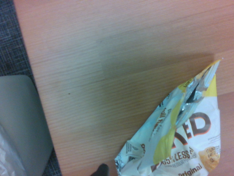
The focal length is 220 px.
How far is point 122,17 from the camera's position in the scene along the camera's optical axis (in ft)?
0.707

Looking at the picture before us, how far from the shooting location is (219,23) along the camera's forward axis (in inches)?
8.60

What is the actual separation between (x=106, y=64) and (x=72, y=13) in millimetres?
59

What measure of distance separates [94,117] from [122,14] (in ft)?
0.348

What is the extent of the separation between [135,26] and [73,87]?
0.086 m

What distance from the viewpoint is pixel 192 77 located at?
22.5 centimetres

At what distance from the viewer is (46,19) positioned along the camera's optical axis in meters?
0.218

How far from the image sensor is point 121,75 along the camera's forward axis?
22.3 cm

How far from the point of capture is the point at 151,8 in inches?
8.46

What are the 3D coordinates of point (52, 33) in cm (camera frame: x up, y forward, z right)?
(5.1, 21.9, -6.3)

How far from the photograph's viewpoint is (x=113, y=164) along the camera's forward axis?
236 mm

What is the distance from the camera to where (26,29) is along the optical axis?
0.723ft

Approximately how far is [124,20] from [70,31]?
5.4 centimetres

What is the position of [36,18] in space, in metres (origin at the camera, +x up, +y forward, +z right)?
(0.066, 0.218, -0.079)
